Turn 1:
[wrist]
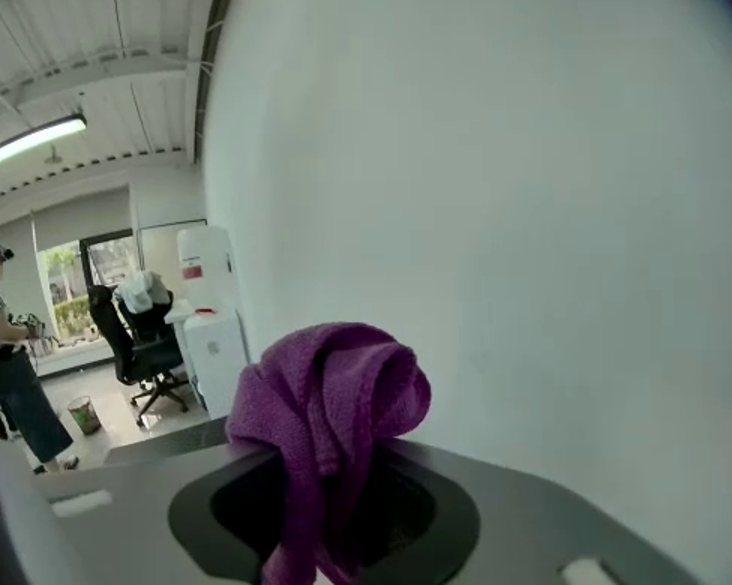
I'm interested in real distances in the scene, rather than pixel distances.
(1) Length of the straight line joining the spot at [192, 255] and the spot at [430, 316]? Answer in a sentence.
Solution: From the spot at [192, 255] to the spot at [430, 316] it is 48.1 inches.
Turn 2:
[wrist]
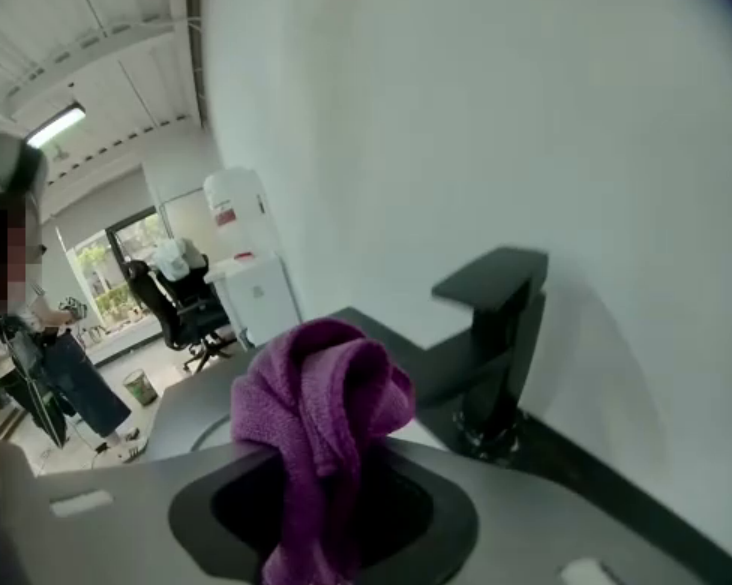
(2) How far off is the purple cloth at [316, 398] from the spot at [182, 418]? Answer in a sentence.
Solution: The Euclidean distance from the spot at [182, 418] to the purple cloth at [316, 398] measures 17.1 inches.
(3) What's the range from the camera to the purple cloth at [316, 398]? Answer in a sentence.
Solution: The purple cloth at [316, 398] is at a depth of 2.7 inches.
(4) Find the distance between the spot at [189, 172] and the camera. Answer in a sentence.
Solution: The depth at the spot at [189, 172] is 101.3 inches.
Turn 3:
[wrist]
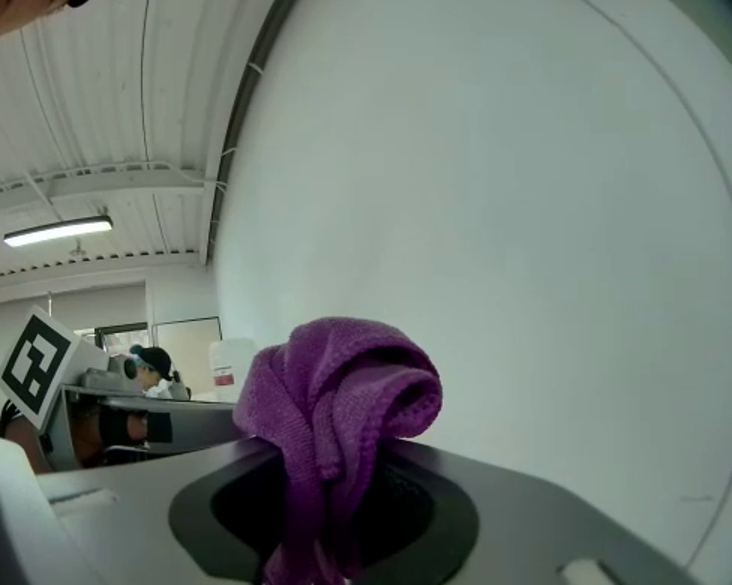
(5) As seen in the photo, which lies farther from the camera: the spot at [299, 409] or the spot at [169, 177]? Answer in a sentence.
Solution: Checking the spot at [299, 409] against the spot at [169, 177], the farther from the camera turns out to be the spot at [169, 177].
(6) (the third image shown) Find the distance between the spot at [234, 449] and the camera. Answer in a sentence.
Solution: The camera sees the spot at [234, 449] at a depth of 2.4 inches.
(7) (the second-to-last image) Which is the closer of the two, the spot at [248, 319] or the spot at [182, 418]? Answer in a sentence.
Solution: The nearer to the camera, of the spot at [248, 319] and the spot at [182, 418], is the spot at [182, 418].
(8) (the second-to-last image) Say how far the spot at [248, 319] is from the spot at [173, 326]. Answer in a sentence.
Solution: The estimated distance from the spot at [173, 326] to the spot at [248, 319] is 46.9 inches.
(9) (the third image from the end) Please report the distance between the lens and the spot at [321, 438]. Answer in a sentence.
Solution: The estimated depth of the spot at [321, 438] from the camera is 2.8 inches.
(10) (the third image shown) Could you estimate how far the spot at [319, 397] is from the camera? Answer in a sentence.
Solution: The spot at [319, 397] lies at roughly 3.0 inches from the camera.
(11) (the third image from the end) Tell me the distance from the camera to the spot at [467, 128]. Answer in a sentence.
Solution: The spot at [467, 128] lies at roughly 5.3 inches from the camera.
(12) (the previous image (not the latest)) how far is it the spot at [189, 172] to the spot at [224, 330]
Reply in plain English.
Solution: Straight-line distance, the spot at [189, 172] to the spot at [224, 330]: 97.2 inches.
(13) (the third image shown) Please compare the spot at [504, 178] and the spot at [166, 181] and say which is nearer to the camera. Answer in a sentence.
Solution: Weighing the spot at [504, 178] against the spot at [166, 181] for camera distance, the nearer is the spot at [504, 178].
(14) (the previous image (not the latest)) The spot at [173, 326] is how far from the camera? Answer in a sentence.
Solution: The z-distance from the camera to the spot at [173, 326] is 62.8 inches.
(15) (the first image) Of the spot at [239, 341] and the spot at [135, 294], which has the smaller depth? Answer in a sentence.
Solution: Between the spot at [239, 341] and the spot at [135, 294], the one more in the foreground is the spot at [239, 341].
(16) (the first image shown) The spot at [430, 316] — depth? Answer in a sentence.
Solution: In camera coordinates, the spot at [430, 316] has a depth of 7.2 inches.
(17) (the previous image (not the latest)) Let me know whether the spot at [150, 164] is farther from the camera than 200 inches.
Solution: no
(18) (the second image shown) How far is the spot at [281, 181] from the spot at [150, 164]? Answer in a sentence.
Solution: The direct distance between the spot at [281, 181] and the spot at [150, 164] works out to 141.5 inches.
